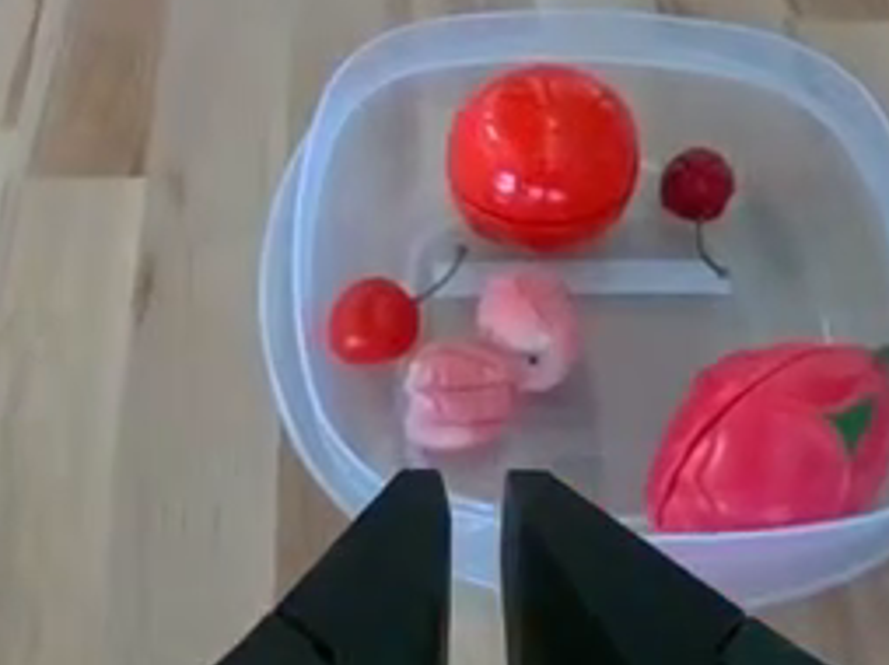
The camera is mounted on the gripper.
Out of the small cherry @ (698, 176) and the red toy vegetable @ (782, 439), which is closer in? -> red toy vegetable
Find the true width of the large red tomato @ (540, 131). [centimetres] Digits only. -> 5.2
depth of the large red tomato @ (540, 131)
[centimetres] Digits only. -> 30.6
If you stretched a string from the large red tomato @ (540, 131) straight to the red toy vegetable @ (782, 439), how long would it be, in centimetres? Digits only. -> 10.3
